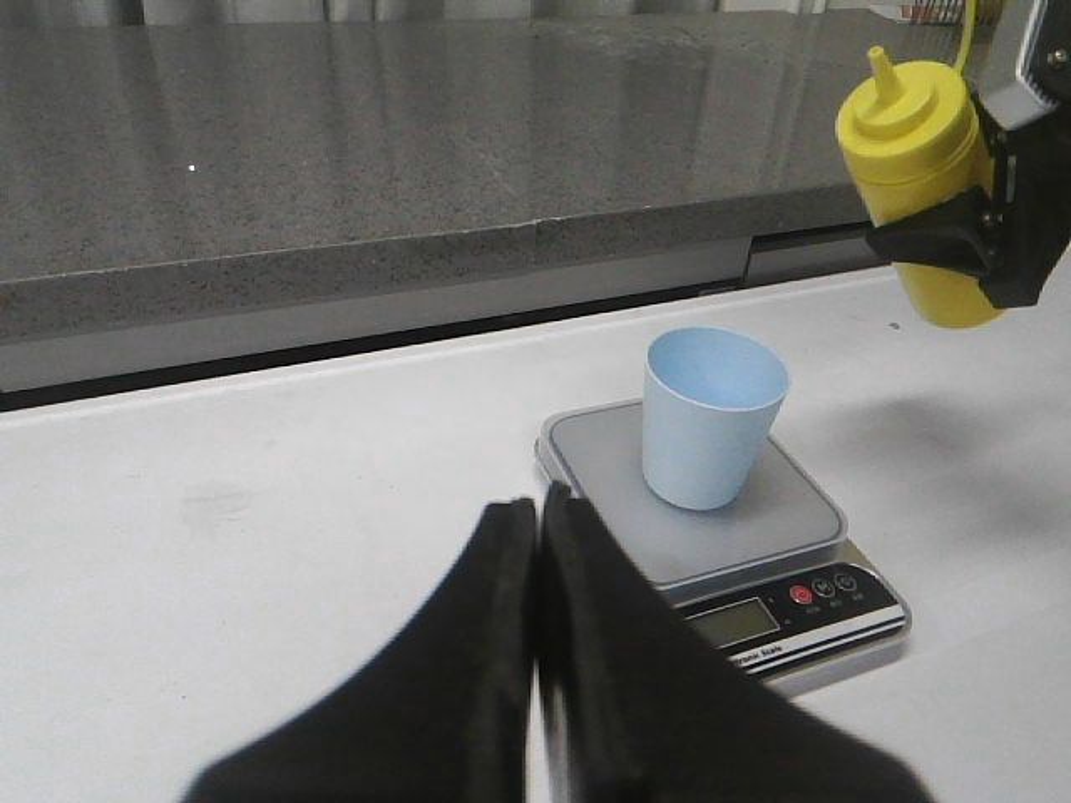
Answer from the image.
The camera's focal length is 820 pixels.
Viewing this photo upside down, on which side of the cup does the bottle at pixel (909, 132) appear: left or right?
Answer: left
Turn the photo upside down with a half-turn. Is the bottle at pixel (909, 132) then to the left or right of the cup?
Answer: left
If paint floods the photo upward from the bottom, does the cup stay clear of it longer than the bottle at pixel (909, 132)?
Answer: no
